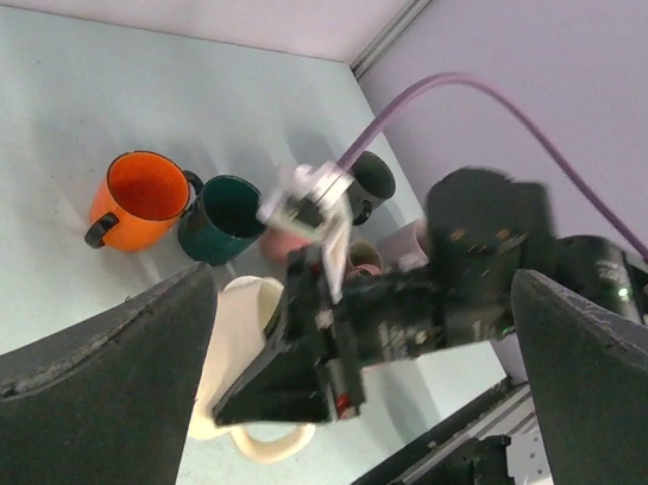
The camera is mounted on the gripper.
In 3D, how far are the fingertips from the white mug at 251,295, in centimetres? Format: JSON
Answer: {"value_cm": 23.4}
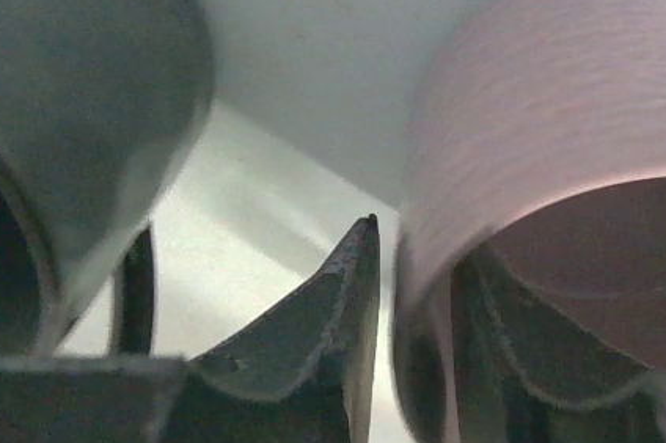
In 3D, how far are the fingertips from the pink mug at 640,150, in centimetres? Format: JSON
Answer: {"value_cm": 6.7}
